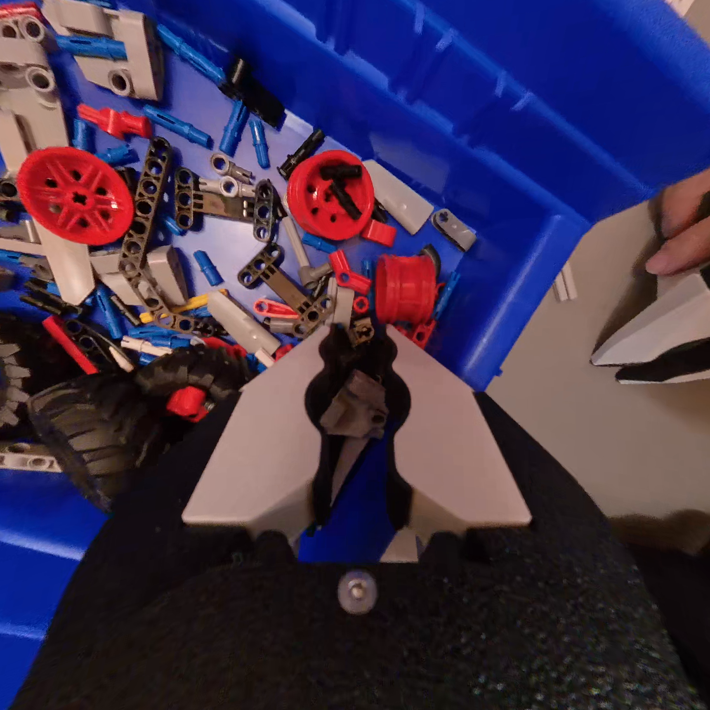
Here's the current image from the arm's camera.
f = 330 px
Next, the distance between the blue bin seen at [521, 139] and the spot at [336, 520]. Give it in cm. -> around 17.3 cm
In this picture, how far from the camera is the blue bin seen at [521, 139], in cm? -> around 9.5 cm
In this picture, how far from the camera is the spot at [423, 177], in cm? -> around 13.9 cm
